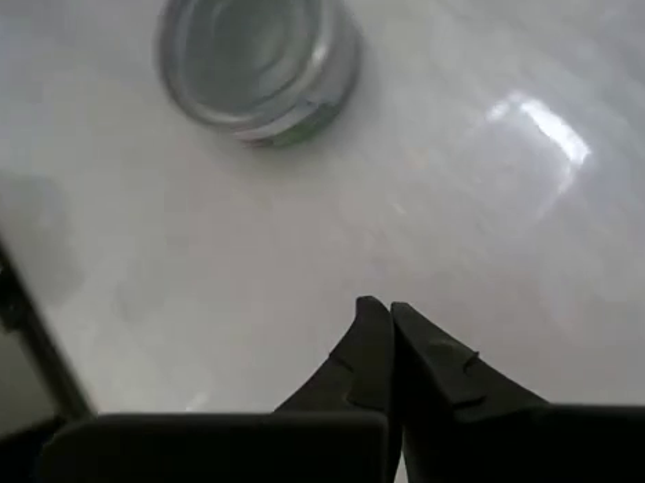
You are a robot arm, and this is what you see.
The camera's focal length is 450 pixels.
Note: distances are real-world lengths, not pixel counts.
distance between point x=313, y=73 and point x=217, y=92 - 43 mm
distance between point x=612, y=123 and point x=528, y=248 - 58 mm
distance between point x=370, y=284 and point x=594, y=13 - 144 mm
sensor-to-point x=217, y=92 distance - 197 mm
